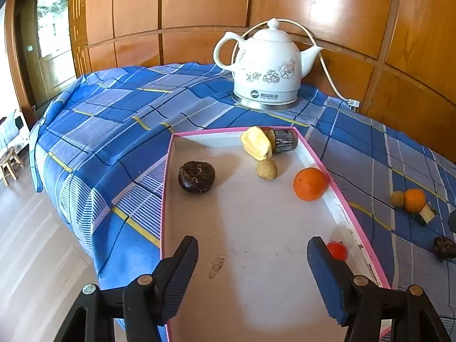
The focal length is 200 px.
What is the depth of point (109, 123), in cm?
35.4
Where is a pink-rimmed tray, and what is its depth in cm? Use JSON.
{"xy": [247, 213], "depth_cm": 22.3}
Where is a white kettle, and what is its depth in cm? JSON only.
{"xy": [268, 70], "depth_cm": 35.0}
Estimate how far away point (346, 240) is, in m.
0.201
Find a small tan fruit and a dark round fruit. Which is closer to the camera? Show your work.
Small tan fruit: at (266, 170), depth: about 24.9 cm
Dark round fruit: at (196, 177), depth: about 22.2 cm
Comparison: 22.2 < 24.9
Closer: dark round fruit
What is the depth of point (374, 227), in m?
0.219
